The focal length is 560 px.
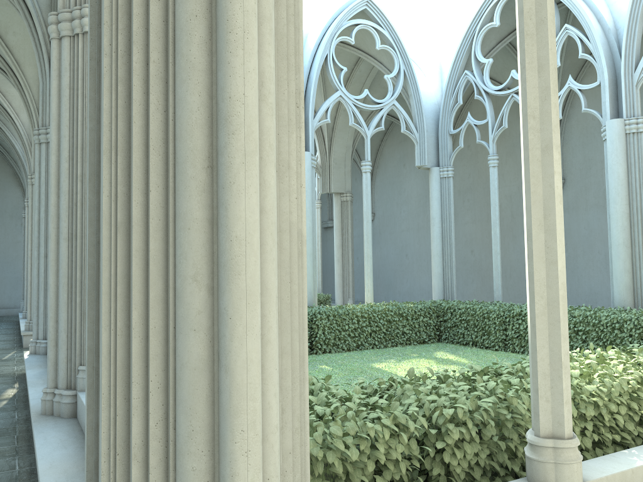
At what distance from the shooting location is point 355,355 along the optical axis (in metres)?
10.2

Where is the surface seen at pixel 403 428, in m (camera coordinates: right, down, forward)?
(0.40, 0.92, 2.72)

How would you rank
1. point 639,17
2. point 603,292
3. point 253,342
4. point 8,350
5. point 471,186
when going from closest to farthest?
1. point 253,342
2. point 639,17
3. point 8,350
4. point 603,292
5. point 471,186

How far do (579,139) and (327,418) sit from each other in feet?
47.6

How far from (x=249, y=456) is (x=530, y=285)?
1.65 meters

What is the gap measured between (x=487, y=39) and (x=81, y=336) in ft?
37.8

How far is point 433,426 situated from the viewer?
2918 millimetres

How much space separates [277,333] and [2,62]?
14.3m

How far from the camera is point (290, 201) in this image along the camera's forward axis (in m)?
1.95

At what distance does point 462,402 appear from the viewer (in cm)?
285

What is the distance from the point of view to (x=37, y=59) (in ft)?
30.6

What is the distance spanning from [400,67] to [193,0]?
469 inches

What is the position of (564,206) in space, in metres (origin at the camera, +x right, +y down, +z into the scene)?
(6.67, -0.94, 15.27)

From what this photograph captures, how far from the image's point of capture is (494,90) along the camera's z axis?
472 inches

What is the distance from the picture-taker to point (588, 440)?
321 centimetres

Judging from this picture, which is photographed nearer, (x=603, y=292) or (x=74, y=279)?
(x=74, y=279)

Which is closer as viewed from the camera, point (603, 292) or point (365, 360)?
point (365, 360)

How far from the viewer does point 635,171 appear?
9196 mm

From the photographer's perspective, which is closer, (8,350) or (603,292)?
(8,350)

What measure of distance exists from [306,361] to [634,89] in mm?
9432

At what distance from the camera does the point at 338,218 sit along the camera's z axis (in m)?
17.3

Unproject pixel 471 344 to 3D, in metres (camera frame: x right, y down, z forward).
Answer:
(2.94, 2.03, 10.94)

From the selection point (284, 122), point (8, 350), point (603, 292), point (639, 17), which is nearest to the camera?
point (284, 122)
